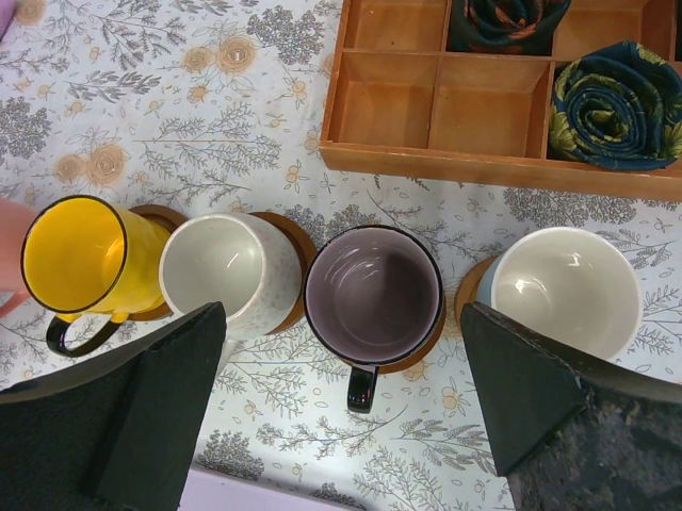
> Which direction and how far sideways to align the fingertips with the round brown wooden coaster @ (299, 238) (m)? Round it. Count right as positive.
-0.04
> Robot, is the pink handle @ (19, 297) under 0.5 meters from your finger tips?
Yes.
> How far must I push the gripper forward so the fingertips line up with the round brown wooden coaster @ (299, 238) (m)? Round it.
0.17
> Does the end effector need a leftward or rightward shift to align with the dull purple-grey mug @ (373, 297)?
right
> would 0.1 meters of forward travel leave the gripper short of the pink cup @ (17, 217)
Yes.
> If we only count the gripper's forward direction, how far is the glossy yellow ceramic mug @ (91, 252) from the fingertips (m)? Round it.
0.15
